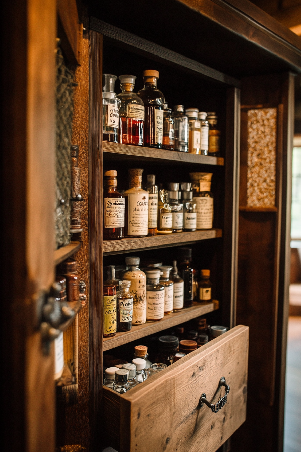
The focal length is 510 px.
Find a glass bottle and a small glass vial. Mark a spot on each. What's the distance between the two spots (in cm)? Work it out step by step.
Glass bottle: at (152, 109), depth ≈ 121.4 cm
Small glass vial: at (131, 113), depth ≈ 116.0 cm
Gap across the image ≈ 5.4 cm
Depth gap = 121.4 - 116.0 = 5.4 cm
Distance = √(gap across the image² + depth gap²) = √(5.4² + 5.4²) = 7.6 cm
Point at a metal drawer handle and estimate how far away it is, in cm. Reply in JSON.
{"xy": [221, 399], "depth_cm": 122.2}
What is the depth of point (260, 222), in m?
1.524
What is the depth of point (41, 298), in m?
0.713
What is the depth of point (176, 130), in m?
1.299
